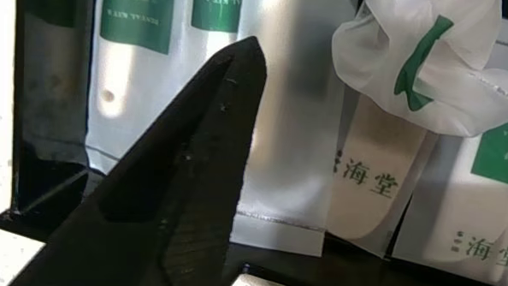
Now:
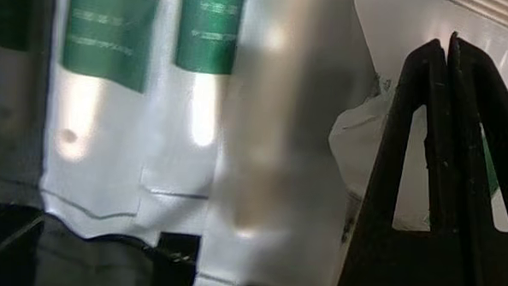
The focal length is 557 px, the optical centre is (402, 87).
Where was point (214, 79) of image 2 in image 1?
[223, 36]
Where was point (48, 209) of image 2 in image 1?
[90, 164]
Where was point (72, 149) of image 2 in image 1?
[110, 107]
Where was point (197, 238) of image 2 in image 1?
hidden
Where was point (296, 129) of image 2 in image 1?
[291, 77]
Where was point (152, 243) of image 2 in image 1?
hidden
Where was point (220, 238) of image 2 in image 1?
hidden
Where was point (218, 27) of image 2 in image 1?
out of view
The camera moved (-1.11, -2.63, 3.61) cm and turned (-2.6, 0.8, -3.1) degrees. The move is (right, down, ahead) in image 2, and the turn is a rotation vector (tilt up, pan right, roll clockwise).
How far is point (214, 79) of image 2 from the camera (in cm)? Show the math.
In image 1: (223, 36)
Lens distortion: small
With the camera's turn undone = (223, 36) rotated by (2.6, -0.8, 3.1) degrees = (217, 0)
Parallax in y = 0 - 79 = -79 px
Pixels from centre = 0 - 87 = -87 px
Depth = (focal length * move down - pixels from centre * move ahead) / parallax = (557 * (-2.63) - (-87) * 3.61) / (-79) = (-1464.91 - (-314.07)) / (-79) = -1150.84 / (-79) = 14.6 cm
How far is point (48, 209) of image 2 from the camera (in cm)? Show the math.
In image 1: (90, 164)
Lens distortion: small
With the camera's turn undone = (90, 164) rotated by (2.6, -0.8, 3.1) degrees = (78, 122)
Parallax in y = 122 - 209 = -87 px
Pixels from centre = 122 - 87 = 35 px
Depth = (focal length * move down - pixels from centre * move ahead) / parallax = (557 * (-2.63) - 35 * 3.61) / (-87) = (-1464.91 - 126.35) / (-87) = -1591.26 / (-87) = 18.3 cm
